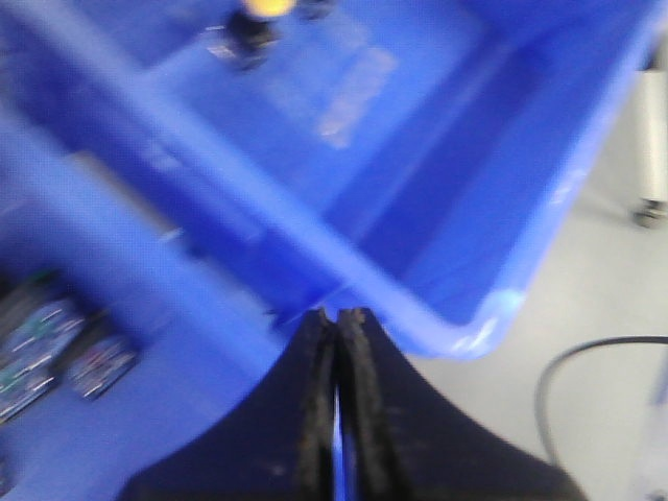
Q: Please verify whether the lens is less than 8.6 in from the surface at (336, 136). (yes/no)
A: No
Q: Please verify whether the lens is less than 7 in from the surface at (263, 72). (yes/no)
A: No
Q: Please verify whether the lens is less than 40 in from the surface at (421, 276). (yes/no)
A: Yes
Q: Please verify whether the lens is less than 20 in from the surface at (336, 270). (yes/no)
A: Yes
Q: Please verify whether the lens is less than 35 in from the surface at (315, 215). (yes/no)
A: Yes
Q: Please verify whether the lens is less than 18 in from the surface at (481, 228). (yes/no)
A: Yes
